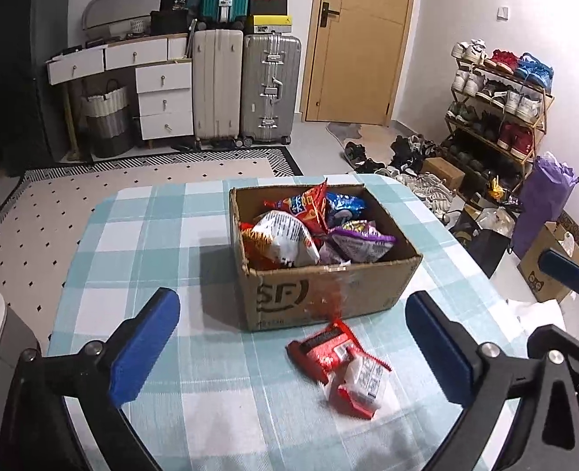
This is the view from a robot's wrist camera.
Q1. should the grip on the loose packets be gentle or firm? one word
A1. Gentle

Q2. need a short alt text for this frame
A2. Two robot gripper arms reach over a checked table holding an open cardboard box of shiny packets, with two more packets in front of it.

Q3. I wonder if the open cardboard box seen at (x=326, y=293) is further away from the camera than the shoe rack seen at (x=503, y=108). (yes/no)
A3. no

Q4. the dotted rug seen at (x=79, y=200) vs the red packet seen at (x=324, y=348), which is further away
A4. the dotted rug

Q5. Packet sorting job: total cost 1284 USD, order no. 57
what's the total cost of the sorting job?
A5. The total cost is 1284 USD.

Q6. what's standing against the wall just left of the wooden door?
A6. Two upright suitcases are standing there.

